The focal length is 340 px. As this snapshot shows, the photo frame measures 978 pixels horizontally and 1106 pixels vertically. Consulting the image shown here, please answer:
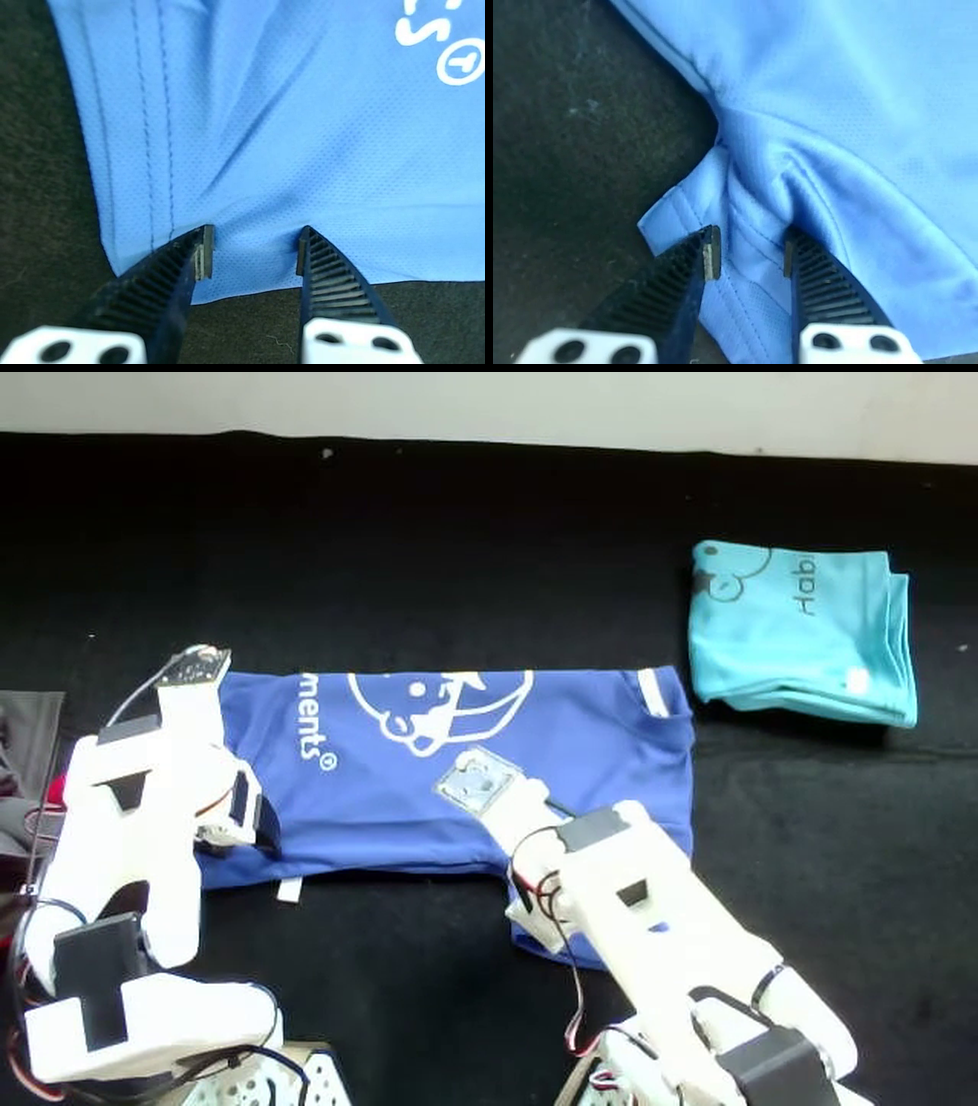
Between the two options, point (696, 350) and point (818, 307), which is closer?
point (818, 307)

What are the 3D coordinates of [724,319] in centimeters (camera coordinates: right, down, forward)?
(-0.7, 5.4, 13.4)

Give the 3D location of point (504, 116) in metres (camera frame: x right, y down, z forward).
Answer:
(-0.075, -0.020, 0.107)

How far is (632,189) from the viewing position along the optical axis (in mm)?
117

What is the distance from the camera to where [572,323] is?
0.465 feet

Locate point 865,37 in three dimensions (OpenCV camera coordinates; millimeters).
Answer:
(34, -40, 96)

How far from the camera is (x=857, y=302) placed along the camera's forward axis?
89mm

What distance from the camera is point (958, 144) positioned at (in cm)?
10.9

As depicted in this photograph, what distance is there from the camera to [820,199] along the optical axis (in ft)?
0.365

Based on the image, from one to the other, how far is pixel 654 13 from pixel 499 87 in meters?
0.055

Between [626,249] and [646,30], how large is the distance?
2.98 inches

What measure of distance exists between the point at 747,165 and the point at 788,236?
0.096 feet

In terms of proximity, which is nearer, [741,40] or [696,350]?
[741,40]

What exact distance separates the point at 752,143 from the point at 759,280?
5.6 cm

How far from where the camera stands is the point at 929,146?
0.110 meters

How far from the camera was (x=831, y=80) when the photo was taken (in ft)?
0.320

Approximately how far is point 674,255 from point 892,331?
0.063 metres

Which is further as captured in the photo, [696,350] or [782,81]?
[696,350]

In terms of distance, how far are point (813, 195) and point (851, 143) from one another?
2.0cm

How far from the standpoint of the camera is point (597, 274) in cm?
13.1

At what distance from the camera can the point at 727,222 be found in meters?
0.119
